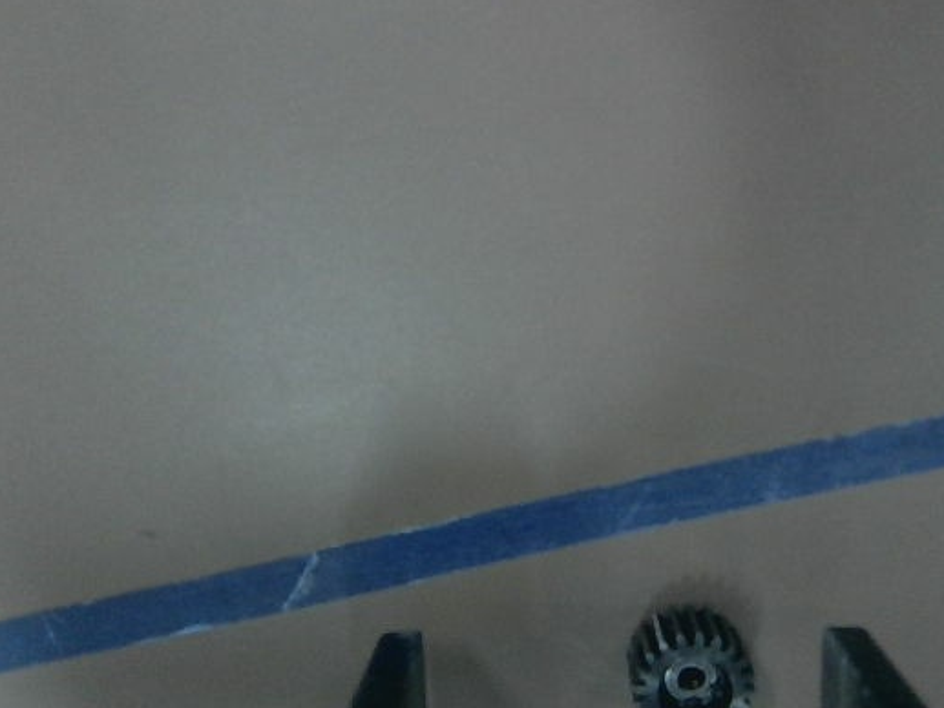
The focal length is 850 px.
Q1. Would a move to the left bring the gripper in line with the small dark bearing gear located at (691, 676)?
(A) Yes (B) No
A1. (B) No

